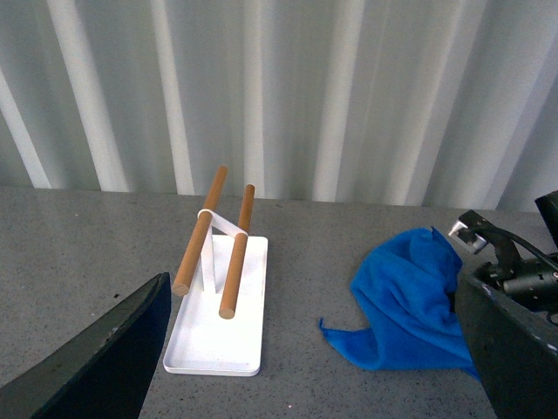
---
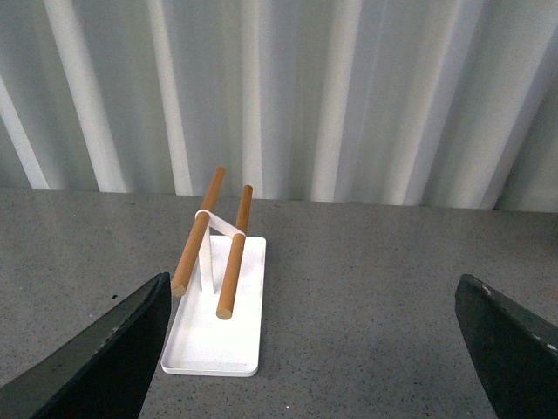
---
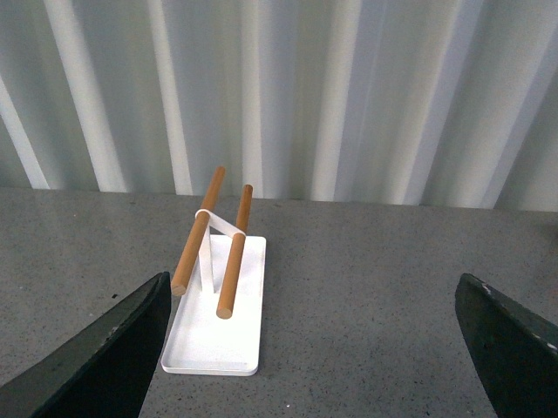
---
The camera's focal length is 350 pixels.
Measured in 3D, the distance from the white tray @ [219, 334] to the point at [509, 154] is 61.3 cm.
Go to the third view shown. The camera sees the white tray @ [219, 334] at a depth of 42.5 cm.
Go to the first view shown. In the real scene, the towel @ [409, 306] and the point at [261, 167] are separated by 37.4 cm, point to point.
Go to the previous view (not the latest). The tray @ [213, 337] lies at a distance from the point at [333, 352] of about 14.5 cm.
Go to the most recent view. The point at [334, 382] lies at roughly 38.0 cm from the camera.
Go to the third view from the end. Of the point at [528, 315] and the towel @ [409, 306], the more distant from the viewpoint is the towel @ [409, 306].
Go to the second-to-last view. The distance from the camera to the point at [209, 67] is 59.3 cm.
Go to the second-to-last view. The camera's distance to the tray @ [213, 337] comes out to 42.3 cm.
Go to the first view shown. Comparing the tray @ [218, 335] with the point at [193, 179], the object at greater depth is the point at [193, 179].
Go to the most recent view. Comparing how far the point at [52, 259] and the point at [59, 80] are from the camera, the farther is the point at [59, 80].
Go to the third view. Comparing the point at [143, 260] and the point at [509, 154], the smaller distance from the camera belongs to the point at [143, 260].
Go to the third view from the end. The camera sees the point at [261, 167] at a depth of 67.4 cm.
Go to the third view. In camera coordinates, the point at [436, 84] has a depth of 57.8 cm.
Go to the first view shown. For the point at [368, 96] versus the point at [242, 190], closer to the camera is the point at [368, 96].
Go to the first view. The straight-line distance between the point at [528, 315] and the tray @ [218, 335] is 38.9 cm.
